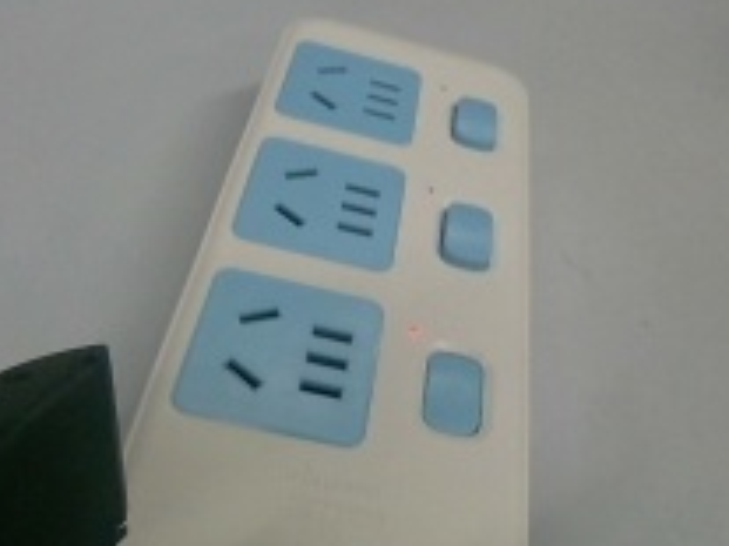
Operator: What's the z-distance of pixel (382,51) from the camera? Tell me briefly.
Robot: The image puts pixel (382,51) at a depth of 21.8 cm.
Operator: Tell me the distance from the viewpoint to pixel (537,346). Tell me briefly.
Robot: The distance from the camera to pixel (537,346) is 19.6 cm.
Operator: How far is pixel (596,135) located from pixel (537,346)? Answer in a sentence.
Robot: A string stretched from pixel (596,135) to pixel (537,346) would measure 9.9 cm.
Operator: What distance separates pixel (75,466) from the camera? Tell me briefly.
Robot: Along the camera's viewing axis, pixel (75,466) is 7.9 cm out.
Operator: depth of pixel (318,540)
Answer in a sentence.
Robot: From where the picture was taken, pixel (318,540) is about 12.3 cm away.
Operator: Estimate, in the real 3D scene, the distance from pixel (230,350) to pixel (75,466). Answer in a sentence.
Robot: In the real scene, pixel (230,350) and pixel (75,466) are separated by 6.7 cm, point to point.
